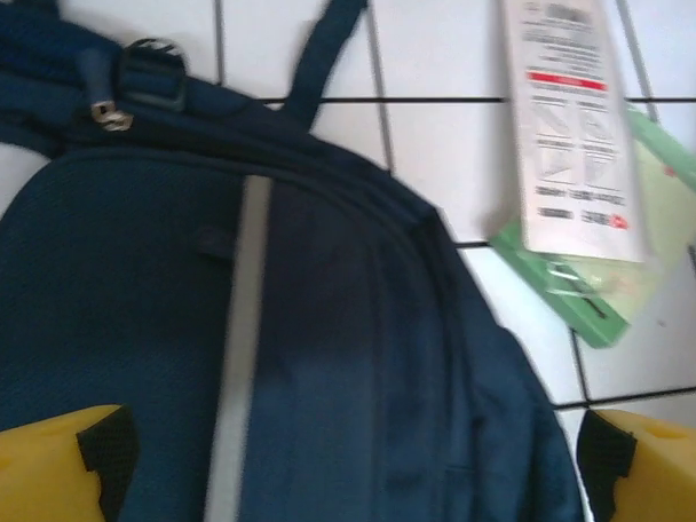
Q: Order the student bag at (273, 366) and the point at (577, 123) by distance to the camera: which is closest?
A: the student bag at (273, 366)
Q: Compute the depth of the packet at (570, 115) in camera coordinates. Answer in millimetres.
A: 285 millimeters
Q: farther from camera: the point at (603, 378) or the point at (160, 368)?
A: the point at (603, 378)
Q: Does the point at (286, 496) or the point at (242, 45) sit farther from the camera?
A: the point at (242, 45)
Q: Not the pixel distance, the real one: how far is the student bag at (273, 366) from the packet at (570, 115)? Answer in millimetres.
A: 246 millimeters
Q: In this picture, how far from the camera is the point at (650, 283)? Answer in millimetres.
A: 268 millimeters
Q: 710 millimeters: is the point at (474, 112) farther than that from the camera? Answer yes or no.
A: no
